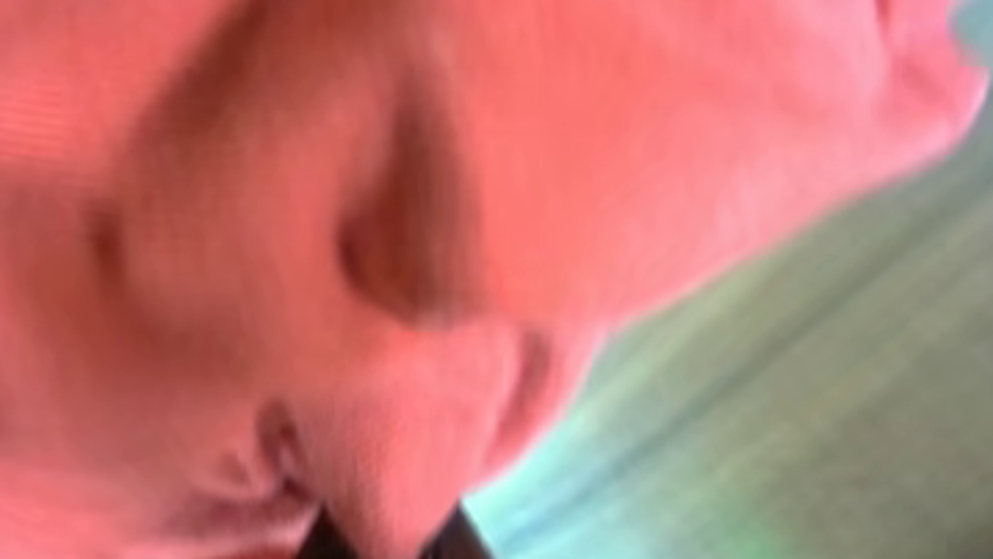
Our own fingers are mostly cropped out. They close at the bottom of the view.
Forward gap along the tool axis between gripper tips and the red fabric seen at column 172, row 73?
3.5 cm forward.
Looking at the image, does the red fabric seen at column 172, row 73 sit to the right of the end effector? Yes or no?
No.
